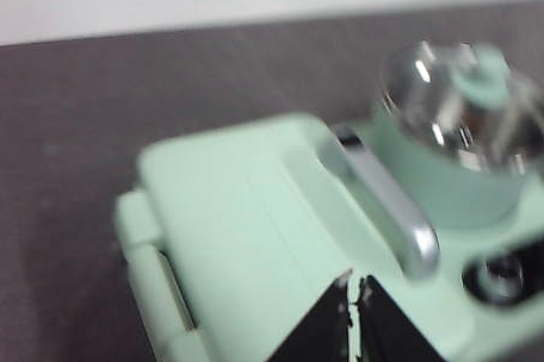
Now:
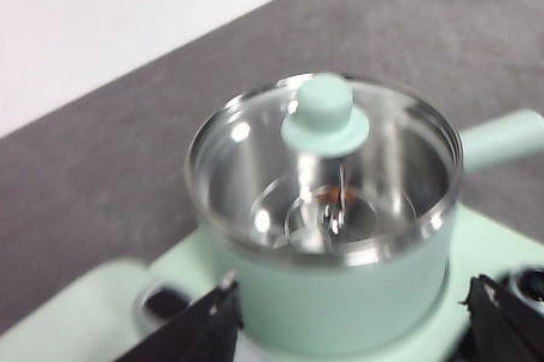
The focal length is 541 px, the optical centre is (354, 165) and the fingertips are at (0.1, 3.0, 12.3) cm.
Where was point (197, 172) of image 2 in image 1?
[388, 75]
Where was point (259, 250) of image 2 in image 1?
[414, 132]
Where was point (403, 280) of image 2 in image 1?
[488, 194]
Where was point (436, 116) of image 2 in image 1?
out of view
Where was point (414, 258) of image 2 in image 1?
[500, 184]
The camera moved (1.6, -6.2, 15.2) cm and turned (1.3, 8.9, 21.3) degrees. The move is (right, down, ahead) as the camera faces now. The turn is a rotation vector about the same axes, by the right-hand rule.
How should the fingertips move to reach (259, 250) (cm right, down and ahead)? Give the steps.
Match in image 1: (414, 132)
Lens distortion: small
Without the rotation = (414, 132) rotated by (-1.3, -8.9, -21.3) degrees = (318, 140)
Disparity in y = 140 - 250 = -110 px
Pixels from centre = 140 - 165 = -25 px
Depth = (focal length · move down - pixels from centre · move ahead) / disparity = (541 · (-6.2) - (-25) · 15.2) / (-110) = (-3354.2 - (-380)) / (-110) = -2974.2 / (-110) = 27.0 cm
Right of the camera = (x - centre x) · depth / focal length = (259 - 354) · 27.0 / 541 = -4.7 cm
Down from the camera = (y - centre y) · depth / focal length = (250 - 165) · 27.0 / 541 = 4.2 cm
From the fingertips = (right, down, depth) - fingertips = (-4.7, 4.2, 27.0) - (0.1, 3.0, 12.3) = (-4.8, 1.2, 14.7) cm
Between the fingers? no
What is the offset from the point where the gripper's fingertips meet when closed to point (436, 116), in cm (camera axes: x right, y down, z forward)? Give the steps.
Match in image 1: out of view, so can't triangulate
Depth by eye ≈ 34.8 cm
Right of the camera = (x - centre x) · depth / focal length = (436 - 354) · 34.8 / 541 = 5.3 cm
Down from the camera = (y - centre y) · depth / focal length = (116 - 165) · 34.8 / 541 = -3.2 cm
From the fingertips = (right, down, depth) - fingertips = (5.3, -3.2, 34.8) - (0.1, 3.0, 12.3) = (5.2, -6.2, 22.5) cm
Between the fingers? no
